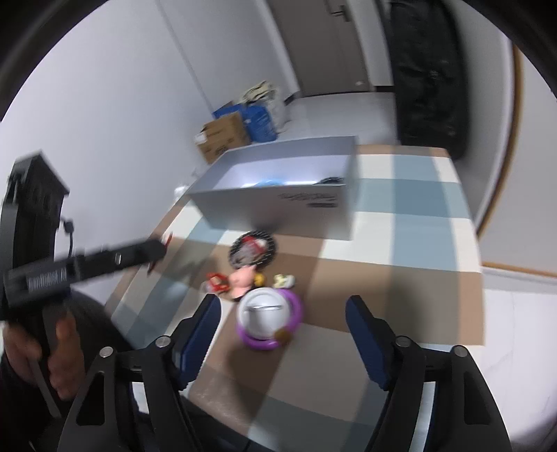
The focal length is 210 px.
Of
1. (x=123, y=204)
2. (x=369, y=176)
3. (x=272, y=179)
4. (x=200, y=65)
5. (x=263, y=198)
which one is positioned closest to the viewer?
(x=263, y=198)

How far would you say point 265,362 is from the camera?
0.14 m

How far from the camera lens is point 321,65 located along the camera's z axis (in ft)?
5.78

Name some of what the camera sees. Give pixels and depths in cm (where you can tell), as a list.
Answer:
- black-rimmed badge (252,249): 20.9 cm
- purple ring (292,327)
- white badge (261,315): 16.2 cm

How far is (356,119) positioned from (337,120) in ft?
0.48

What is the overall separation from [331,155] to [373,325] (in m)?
0.21

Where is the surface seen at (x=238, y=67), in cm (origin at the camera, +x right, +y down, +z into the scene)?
(-37.7, -142.7, 130.6)

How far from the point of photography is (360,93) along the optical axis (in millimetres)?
1825

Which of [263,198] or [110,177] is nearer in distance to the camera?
[263,198]

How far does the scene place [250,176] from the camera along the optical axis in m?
0.30

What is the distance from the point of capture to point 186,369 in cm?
6.2

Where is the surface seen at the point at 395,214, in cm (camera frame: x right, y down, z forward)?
(11.3, -2.7, 19.7)

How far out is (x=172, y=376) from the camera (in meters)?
0.06

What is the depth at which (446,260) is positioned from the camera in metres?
0.14

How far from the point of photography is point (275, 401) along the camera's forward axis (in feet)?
0.40

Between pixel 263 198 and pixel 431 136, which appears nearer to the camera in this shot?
pixel 263 198

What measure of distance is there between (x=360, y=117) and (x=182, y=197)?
1534 millimetres

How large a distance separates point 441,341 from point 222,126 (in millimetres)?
1232
